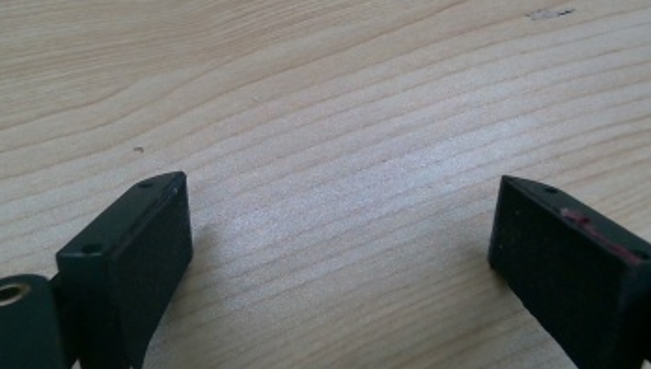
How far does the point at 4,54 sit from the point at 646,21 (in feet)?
0.751

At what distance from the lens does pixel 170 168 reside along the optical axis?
11.6cm

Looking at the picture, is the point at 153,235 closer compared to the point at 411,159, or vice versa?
the point at 153,235

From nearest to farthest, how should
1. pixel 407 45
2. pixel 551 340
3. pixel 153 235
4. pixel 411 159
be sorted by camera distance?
pixel 153 235, pixel 551 340, pixel 411 159, pixel 407 45

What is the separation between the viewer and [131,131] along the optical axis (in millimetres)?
121

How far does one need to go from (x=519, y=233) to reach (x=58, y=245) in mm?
113

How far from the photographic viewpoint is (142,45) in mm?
136

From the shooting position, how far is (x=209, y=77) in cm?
13.1

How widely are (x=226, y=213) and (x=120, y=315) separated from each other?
2.03 inches

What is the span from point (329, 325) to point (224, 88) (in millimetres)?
80

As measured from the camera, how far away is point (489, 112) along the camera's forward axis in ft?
0.429

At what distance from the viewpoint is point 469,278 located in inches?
4.23

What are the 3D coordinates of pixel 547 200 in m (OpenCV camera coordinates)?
(0.042, 0.003, 0.079)

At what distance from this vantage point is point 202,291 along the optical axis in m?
0.102

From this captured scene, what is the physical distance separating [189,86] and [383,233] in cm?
7.7

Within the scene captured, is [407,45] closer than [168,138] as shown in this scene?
No

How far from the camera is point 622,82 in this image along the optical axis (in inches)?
5.47

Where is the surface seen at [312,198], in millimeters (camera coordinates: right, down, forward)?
(-4, 4, 114)

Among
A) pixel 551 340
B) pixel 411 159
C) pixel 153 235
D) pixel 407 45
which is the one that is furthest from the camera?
pixel 407 45

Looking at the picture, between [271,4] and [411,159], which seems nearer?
[411,159]

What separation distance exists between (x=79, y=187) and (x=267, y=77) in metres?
0.066

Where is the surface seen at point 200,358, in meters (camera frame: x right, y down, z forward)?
(-0.030, 0.041, 0.095)

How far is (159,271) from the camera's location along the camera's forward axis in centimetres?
7.5
